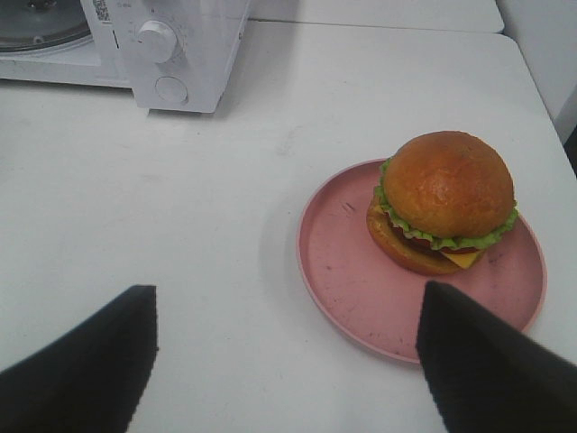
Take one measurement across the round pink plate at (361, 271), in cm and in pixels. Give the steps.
True size ≈ 20.1 cm
Edges: (301, 225), (534, 318)
Apparent size = sqrt((534 - 301)^2 + (318 - 225)^2) = 251 px
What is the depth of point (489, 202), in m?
0.35
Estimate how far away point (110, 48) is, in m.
0.47
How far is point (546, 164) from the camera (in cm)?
50.2
